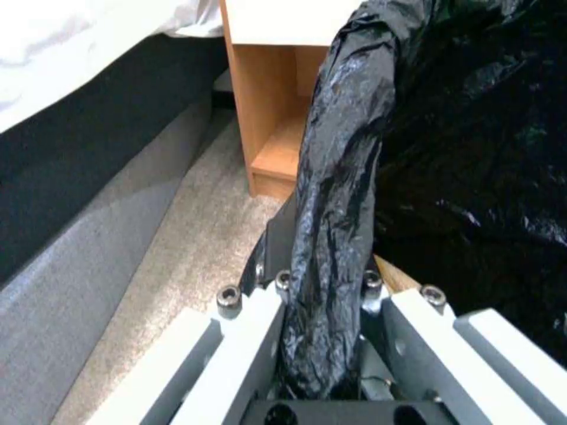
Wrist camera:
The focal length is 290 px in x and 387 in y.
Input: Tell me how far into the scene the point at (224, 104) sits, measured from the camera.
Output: 104 centimeters
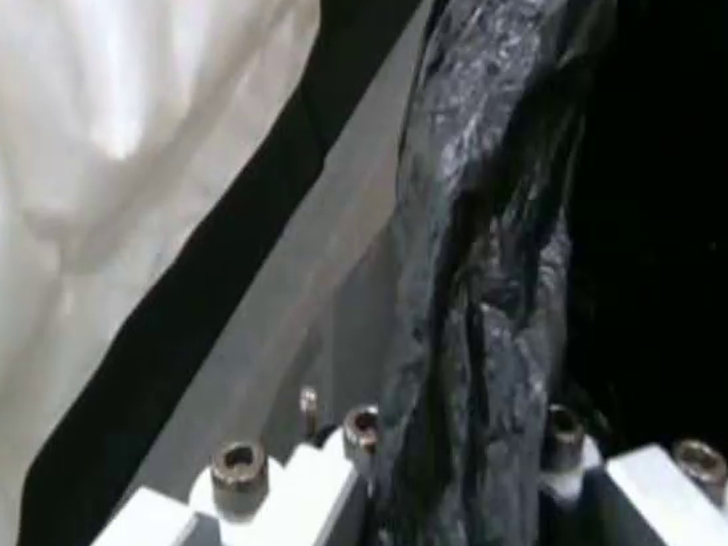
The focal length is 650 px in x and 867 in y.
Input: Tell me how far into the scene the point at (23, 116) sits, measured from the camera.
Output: 26 centimeters
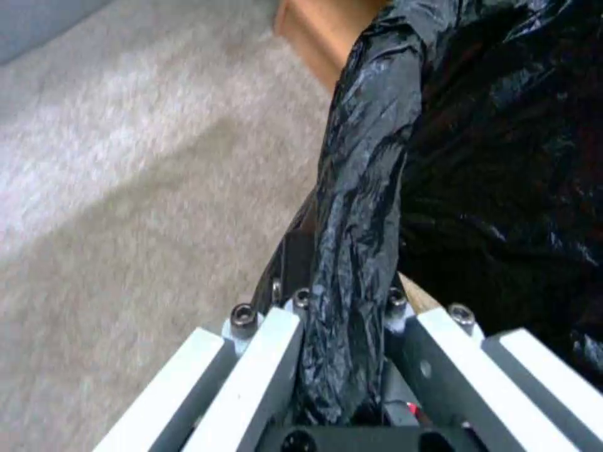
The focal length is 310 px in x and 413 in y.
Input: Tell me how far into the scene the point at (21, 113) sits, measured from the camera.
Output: 38 centimeters
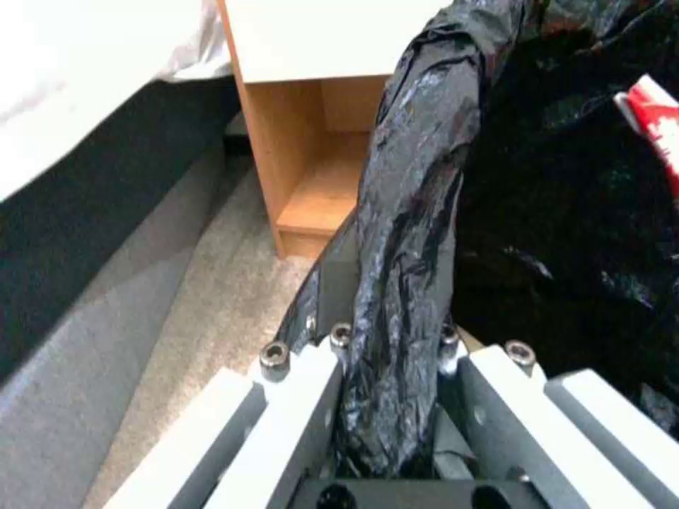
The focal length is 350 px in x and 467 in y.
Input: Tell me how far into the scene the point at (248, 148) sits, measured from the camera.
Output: 103 centimeters
